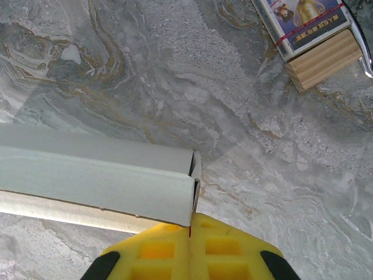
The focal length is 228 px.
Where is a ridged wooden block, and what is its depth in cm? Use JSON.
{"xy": [322, 61], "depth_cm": 20.4}
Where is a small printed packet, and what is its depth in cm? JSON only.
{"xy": [309, 23], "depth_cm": 19.9}
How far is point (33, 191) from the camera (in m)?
0.088
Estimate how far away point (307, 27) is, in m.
0.200
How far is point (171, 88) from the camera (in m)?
0.227
